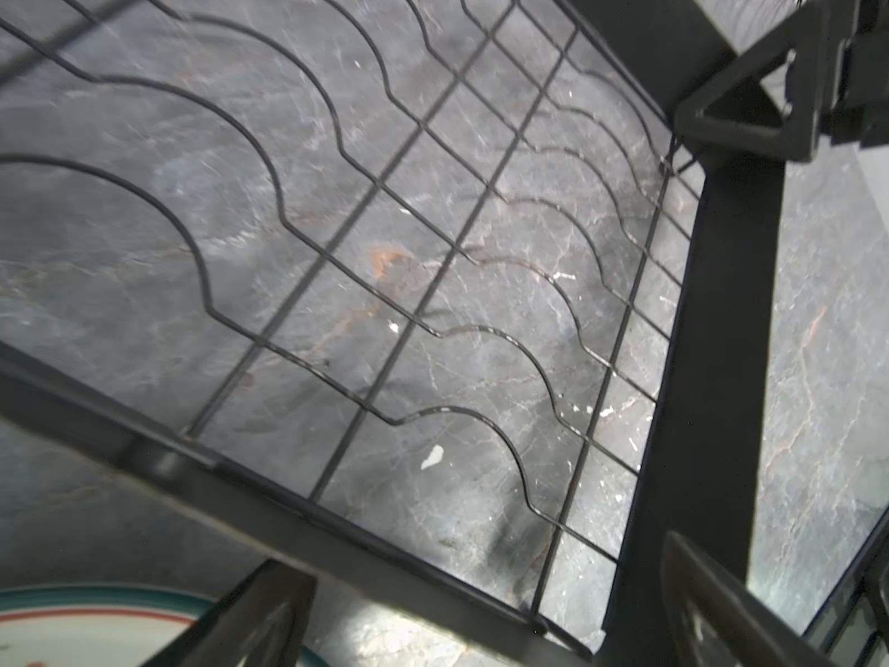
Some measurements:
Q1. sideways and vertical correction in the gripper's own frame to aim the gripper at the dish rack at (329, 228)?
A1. Left: 6.5cm; up: 5.7cm.

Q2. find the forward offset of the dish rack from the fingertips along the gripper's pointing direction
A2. About 9.0cm.

